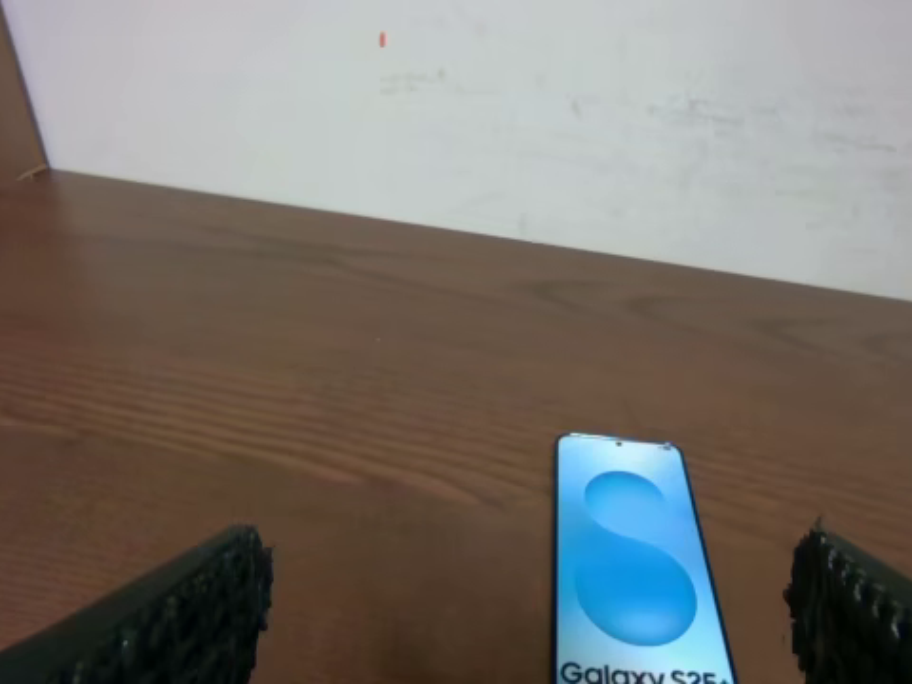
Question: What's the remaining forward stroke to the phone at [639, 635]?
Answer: around 4.2in

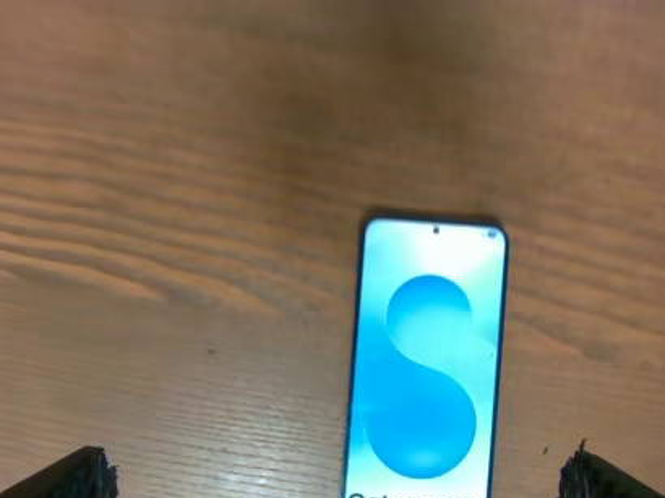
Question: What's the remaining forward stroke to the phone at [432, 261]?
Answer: around 7.0in

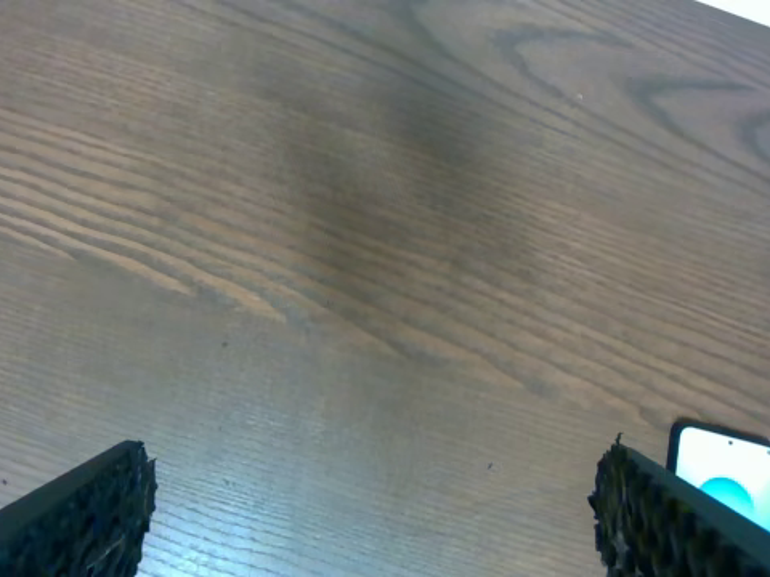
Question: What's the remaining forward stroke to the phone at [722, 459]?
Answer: around 7.3in

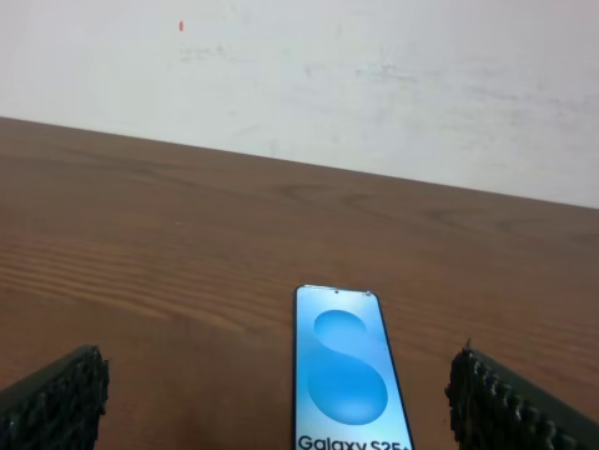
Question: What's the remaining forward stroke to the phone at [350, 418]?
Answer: around 4.2in

